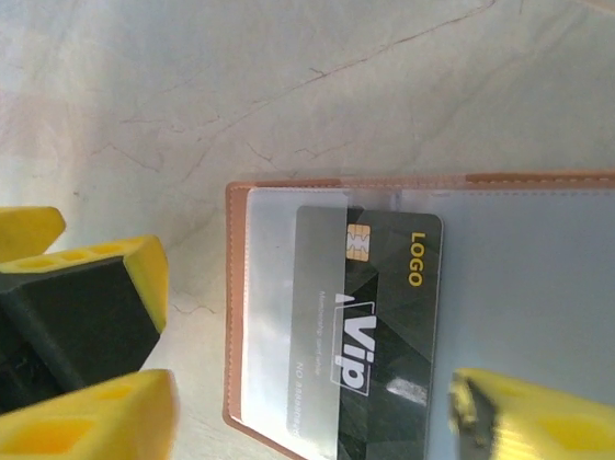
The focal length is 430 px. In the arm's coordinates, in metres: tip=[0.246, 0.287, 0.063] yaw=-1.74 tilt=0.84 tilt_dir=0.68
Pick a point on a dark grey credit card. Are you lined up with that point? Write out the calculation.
Dark grey credit card: pixel (382, 348)
Spot straight below the gripper: (420, 348)
Gap right in the image ≈ -0.014 m
Gap up in the image ≈ -0.002 m
Image right, in the arm's axes = (cos(yaw), sin(yaw)) = (cos(-1.74), sin(-1.74)) = (-0.168, -0.986)
Image up, in the arm's axes = (-sin(yaw), cos(yaw)) = (0.986, -0.168)
Move = gap right × image right + gap up × image up = -0.014 × (-0.168, -0.986) + (-0.002) × (0.986, -0.168) = (0.000, 0.014) m
New position = tip + move = (0.246, 0.287) + (0.000, 0.014) = (0.246, 0.301) m
Length of the move = √(0.000² + 0.014²) = 0.014 m
Lined up (within 0.02 m)? 0.014 < 0.02, so yes
